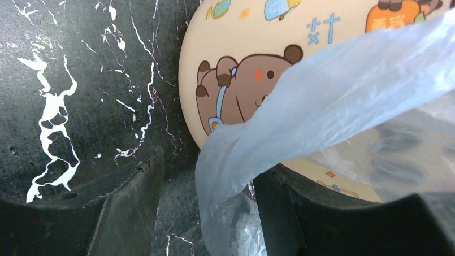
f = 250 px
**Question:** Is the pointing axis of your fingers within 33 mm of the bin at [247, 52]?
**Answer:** No.

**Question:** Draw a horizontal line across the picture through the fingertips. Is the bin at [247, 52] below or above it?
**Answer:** Above.

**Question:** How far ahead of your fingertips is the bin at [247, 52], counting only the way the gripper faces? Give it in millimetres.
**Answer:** 44 mm.

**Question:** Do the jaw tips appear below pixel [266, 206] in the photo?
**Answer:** No.

